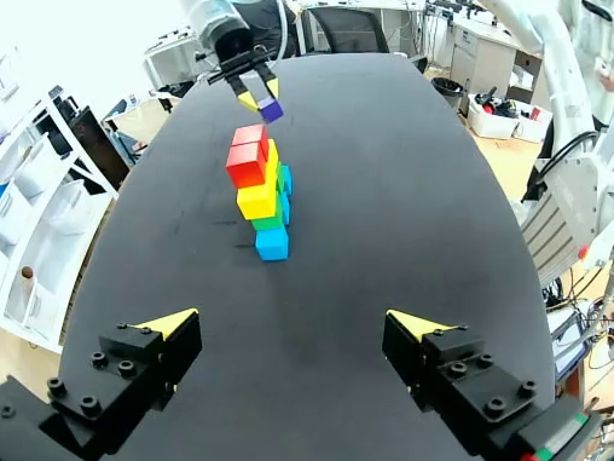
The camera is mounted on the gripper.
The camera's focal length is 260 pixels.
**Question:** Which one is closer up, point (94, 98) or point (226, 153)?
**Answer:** Point (226, 153).

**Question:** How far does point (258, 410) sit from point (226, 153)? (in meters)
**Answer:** Roughly 0.393m.

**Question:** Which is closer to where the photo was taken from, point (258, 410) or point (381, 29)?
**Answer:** Point (258, 410).

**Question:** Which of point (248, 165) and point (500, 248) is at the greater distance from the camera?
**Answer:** Point (500, 248).

